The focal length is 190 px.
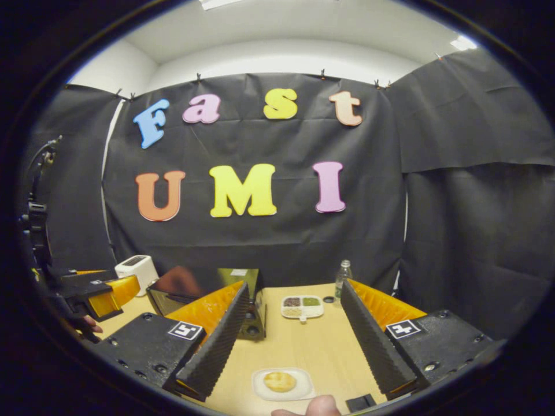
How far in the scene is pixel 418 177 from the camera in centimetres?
73.2

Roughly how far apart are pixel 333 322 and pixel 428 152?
0.926 m

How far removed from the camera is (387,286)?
884 mm

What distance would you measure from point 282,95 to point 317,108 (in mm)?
227

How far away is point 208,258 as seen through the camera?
35.80 inches

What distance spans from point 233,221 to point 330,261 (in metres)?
0.571

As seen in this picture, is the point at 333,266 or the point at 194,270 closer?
the point at 194,270

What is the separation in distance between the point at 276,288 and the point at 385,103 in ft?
4.567

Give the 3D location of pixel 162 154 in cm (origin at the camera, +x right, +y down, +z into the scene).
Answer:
(-65.3, -34.2, 85.5)

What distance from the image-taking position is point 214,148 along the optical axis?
908 mm

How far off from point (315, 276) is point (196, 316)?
94.3 centimetres

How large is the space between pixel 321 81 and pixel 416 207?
104.1cm

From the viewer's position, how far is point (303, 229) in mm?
946

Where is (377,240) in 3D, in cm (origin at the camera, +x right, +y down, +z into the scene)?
(54.1, 19.8, 88.9)

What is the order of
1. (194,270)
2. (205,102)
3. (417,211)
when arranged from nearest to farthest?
1. (194,270)
2. (417,211)
3. (205,102)

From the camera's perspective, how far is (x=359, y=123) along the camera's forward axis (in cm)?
91.6

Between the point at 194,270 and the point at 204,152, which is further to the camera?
the point at 204,152

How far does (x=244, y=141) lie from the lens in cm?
92.0

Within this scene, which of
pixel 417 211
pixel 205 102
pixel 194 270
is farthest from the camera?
pixel 205 102

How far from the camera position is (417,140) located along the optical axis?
0.686m

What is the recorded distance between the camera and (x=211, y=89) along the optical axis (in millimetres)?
857

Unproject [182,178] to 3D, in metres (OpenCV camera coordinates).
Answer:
(-0.508, -0.181, 0.886)

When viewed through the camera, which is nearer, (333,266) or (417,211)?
(417,211)
